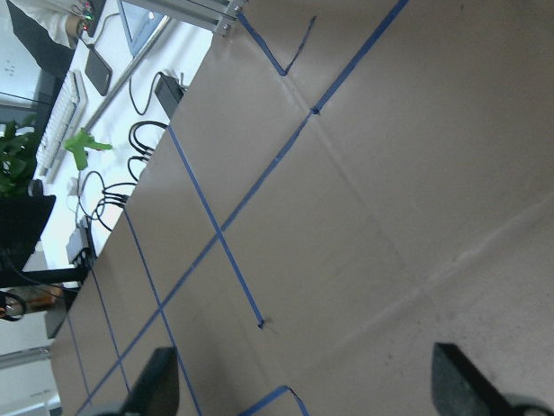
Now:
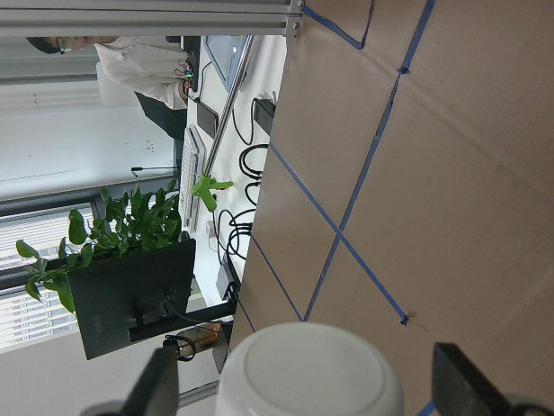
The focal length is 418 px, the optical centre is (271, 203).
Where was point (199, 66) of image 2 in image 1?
[102, 11]
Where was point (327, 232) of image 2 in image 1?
[208, 229]
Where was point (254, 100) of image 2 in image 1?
[159, 73]
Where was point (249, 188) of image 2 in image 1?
[132, 161]
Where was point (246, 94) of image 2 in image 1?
[151, 63]
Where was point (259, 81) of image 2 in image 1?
[169, 56]
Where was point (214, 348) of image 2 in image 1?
[48, 312]
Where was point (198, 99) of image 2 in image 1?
[92, 46]
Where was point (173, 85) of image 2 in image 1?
[61, 15]
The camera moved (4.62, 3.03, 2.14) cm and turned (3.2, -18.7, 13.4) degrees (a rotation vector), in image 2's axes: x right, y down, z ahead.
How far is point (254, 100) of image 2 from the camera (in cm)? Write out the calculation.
Match in image 1: (159, 73)
Lens distortion: small
With the camera's turn undone = (159, 73) rotated by (-3.2, 18.7, -13.4) degrees = (275, 115)
Parallax in x = 275 - 254 = 21 px
Pixels from centre = 275 - 271 = 4 px
Depth = (focal length * move right - pixels from centre * move ahead) / parallax = (418 * 4.62 - 4 * 2.14) / 21 = (1931.16 - 8.56) / 21 = 1922.6 / 21 = 91.6 cm
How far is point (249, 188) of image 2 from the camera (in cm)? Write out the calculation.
Match in image 1: (132, 161)
Lens distortion: small
With the camera's turn undone = (132, 161) rotated by (-3.2, 18.7, -13.4) degrees = (269, 202)
Parallax in x = 269 - 249 = 20 px
Pixels from centre = 269 - 271 = -2 px
Depth = (focal length * move right - pixels from centre * move ahead) / parallax = (418 * 4.62 - (-2) * 2.14) / 20 = (1931.16 - (-4.28)) / 20 = 1935.44 / 20 = 96.8 cm
